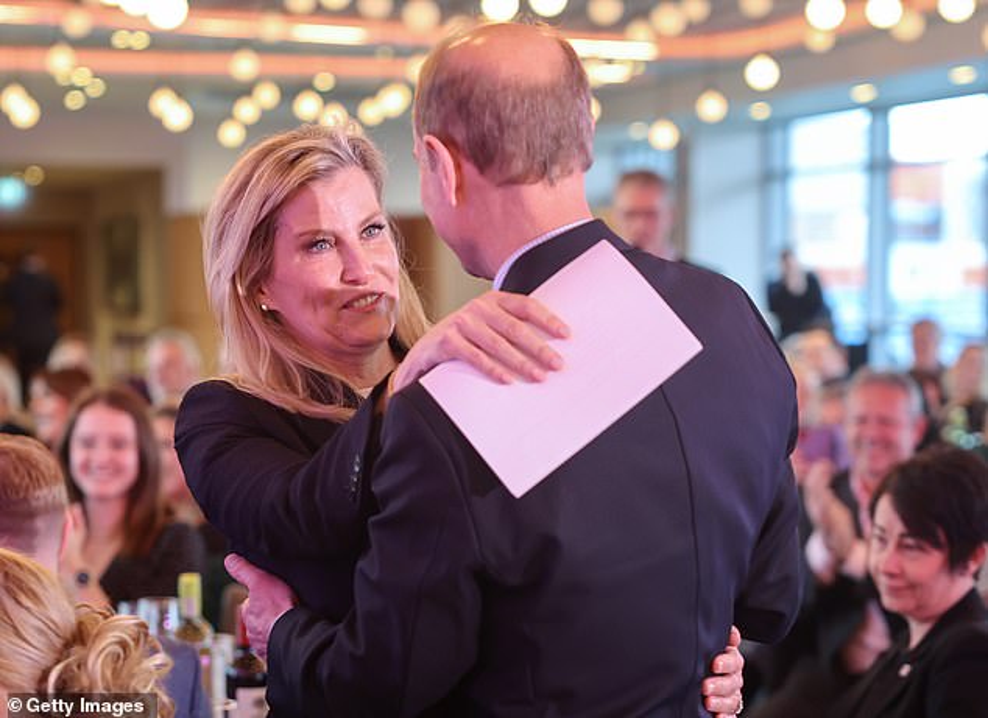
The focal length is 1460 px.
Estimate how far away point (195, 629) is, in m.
3.256
